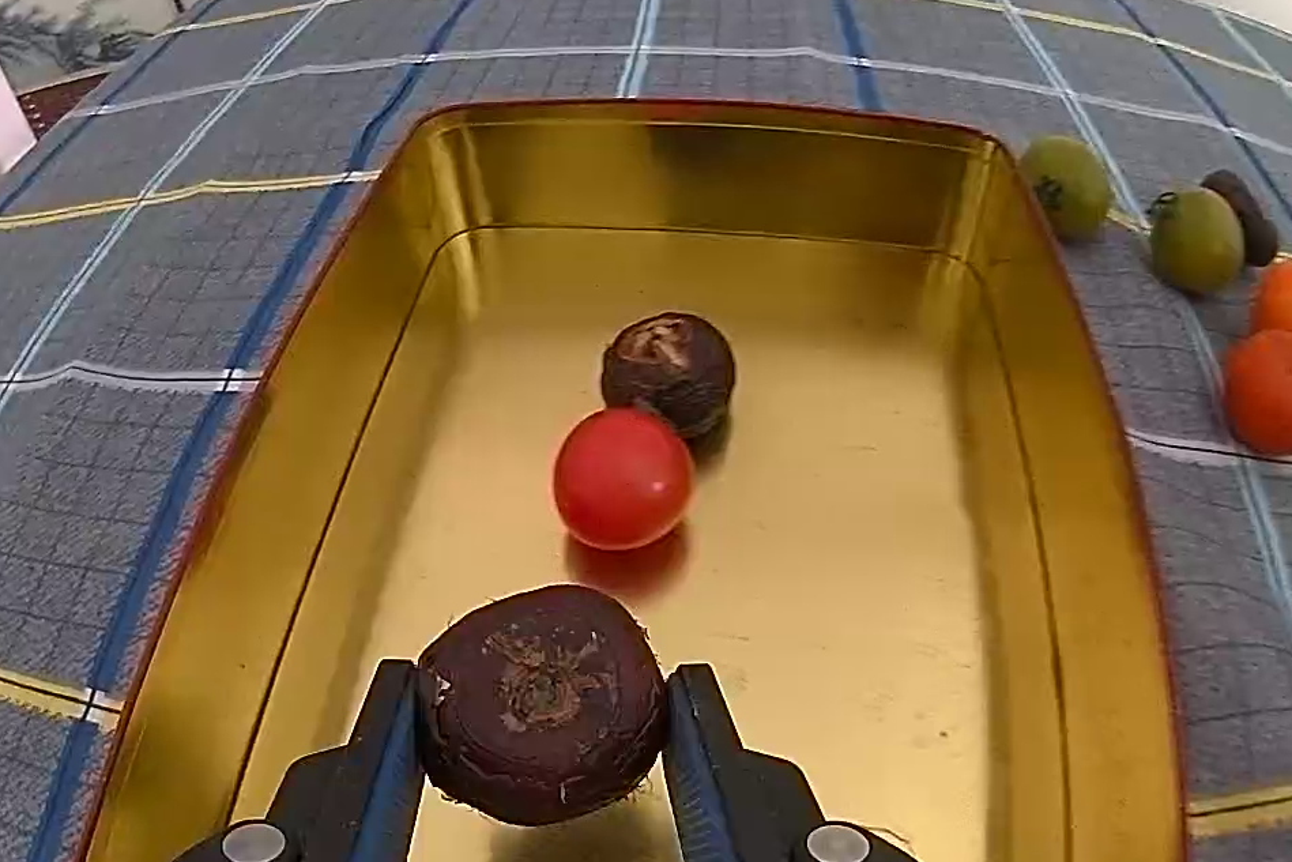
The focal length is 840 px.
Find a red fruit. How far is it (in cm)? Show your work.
Position in the image: (622, 475)
Opposite edges: (622, 407), (622, 549)
Size in pixels = 549 − 407 = 142 px
Actual size ≈ 3.0 cm
Distance from the camera = focal length × actual size / size in pixels = 840 × 3.0 / 142 = 17.7 cm
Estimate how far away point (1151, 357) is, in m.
0.208
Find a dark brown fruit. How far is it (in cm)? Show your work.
Position in the image: (539, 691)
Opposite edges: (505, 598), (571, 817)
Size in pixels = √((571 − 505)² + (817 − 598)²) = 229 px
Actual size ≈ 3.1 cm
Distance from the camera = focal length × actual size / size in pixels = 840 × 3.1 / 229 = 11.4 cm
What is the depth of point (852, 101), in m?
0.307
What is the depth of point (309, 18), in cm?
43.8
